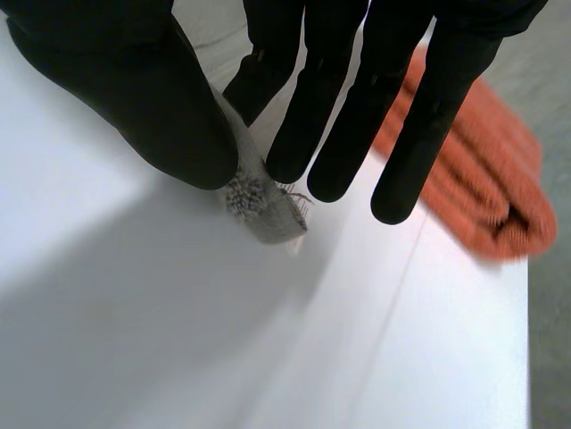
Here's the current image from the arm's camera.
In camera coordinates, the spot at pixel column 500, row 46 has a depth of 55.9 cm.
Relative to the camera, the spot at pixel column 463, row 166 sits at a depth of 27.6 cm.
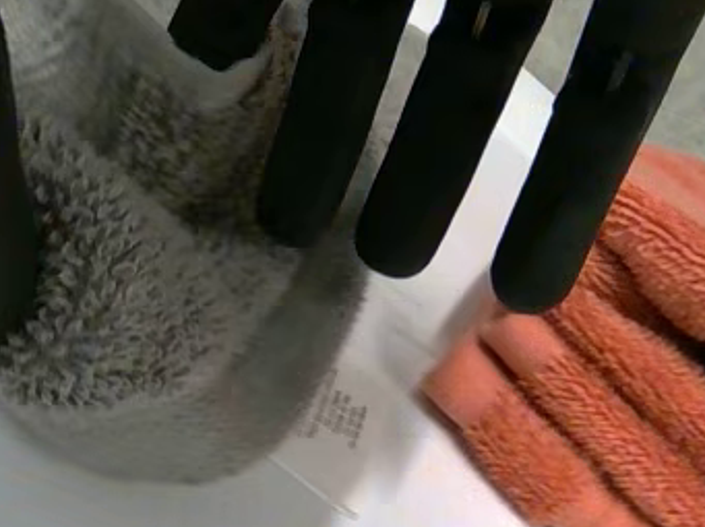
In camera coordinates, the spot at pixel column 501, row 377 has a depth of 19.3 cm.
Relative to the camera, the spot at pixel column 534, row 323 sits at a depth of 19.0 cm.
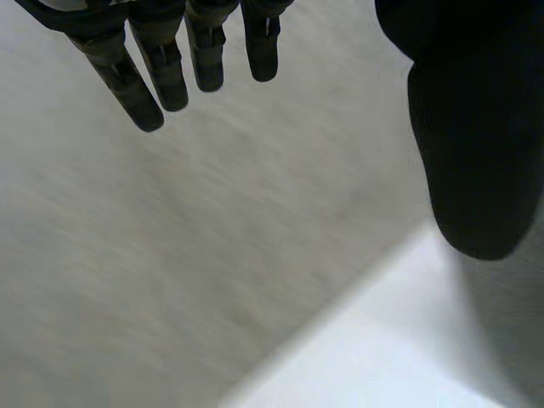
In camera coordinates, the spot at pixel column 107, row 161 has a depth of 52.6 cm.
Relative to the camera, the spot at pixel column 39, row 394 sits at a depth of 46.2 cm.
